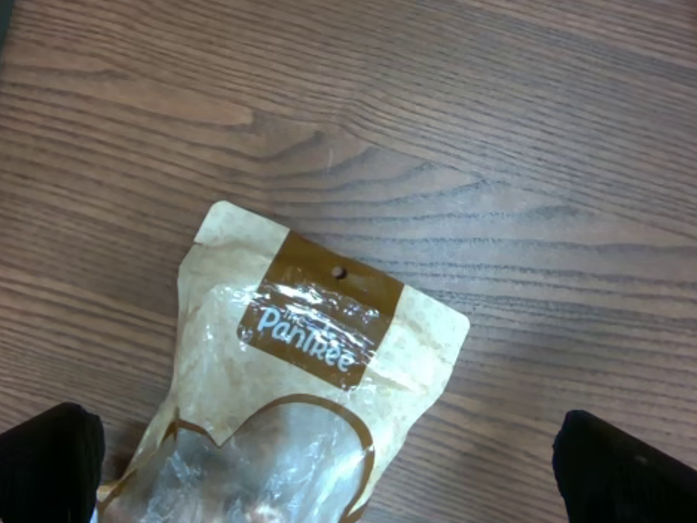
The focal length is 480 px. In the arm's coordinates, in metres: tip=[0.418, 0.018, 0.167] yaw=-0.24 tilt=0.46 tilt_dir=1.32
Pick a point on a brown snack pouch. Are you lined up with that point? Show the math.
Brown snack pouch: at (318, 346)
Spot straight below the gripper: (319, 328)
Error right in the image ~ 0.000 m
Error up in the image ~ -0.009 m
Image right, in the arm's axes = (cos(yaw), sin(yaw)) = (cos(-0.24), sin(-0.24)) = (0.971, -0.238)
Image up, in the arm's axes = (-sin(yaw), cos(yaw)) = (0.238, 0.971)
Move = error right * image right + error up * image up = 0.000 * (0.971, -0.238) + (-0.009) * (0.238, 0.971) = (-0.002, -0.009) m
New position = tip + move = (0.418, 0.018) + (-0.002, -0.009) = (0.416, 0.009) m
Length of the move = sqrt((-0.002)**2 + (-0.009)**2) = 0.009 m
Lined up (within 0.02 m)? 0.009 < 0.02, so yes
